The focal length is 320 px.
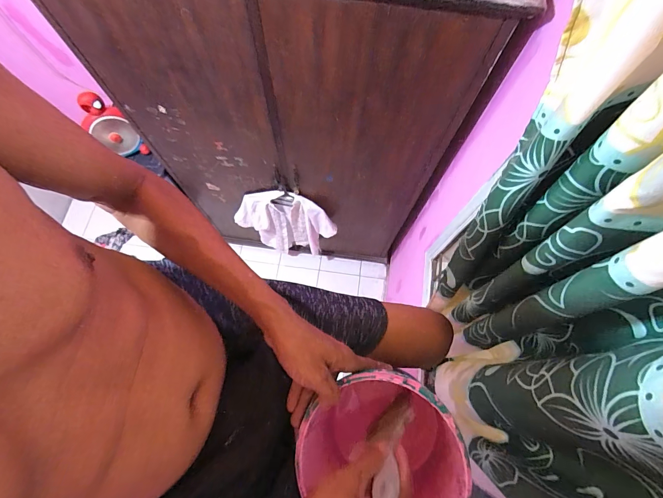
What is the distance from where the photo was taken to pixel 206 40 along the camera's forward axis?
89.2cm

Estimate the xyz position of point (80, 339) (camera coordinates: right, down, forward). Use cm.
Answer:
(-17.6, 6.3, 22.3)

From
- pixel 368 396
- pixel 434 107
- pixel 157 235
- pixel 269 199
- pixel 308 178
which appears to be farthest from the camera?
pixel 269 199

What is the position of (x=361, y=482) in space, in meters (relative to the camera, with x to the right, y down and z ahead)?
(0.027, 0.207, 0.283)

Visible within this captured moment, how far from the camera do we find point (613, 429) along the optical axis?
235 mm

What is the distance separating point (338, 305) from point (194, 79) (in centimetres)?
94.9

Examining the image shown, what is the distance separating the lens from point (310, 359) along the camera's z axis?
0.982 feet

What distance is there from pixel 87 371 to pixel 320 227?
1.480 metres

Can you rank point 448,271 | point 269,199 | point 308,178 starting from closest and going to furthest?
point 448,271 → point 308,178 → point 269,199

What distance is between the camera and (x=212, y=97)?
1.089 m

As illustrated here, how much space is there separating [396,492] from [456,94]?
0.977 m

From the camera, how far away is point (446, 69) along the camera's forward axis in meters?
0.859

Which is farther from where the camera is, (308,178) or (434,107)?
(308,178)

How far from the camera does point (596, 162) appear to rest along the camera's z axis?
0.886 ft

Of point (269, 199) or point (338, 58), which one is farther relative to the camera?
point (269, 199)

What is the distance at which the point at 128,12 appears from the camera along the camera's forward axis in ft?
2.721

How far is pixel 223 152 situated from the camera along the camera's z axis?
53.34 inches

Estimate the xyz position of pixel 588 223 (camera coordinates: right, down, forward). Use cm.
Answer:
(20.6, -2.0, 25.6)

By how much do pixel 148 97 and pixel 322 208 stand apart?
2.822ft

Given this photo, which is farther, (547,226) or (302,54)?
(302,54)

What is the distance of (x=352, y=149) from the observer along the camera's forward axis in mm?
1259

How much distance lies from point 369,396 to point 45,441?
1.637 feet

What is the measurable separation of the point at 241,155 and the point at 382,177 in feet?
1.975
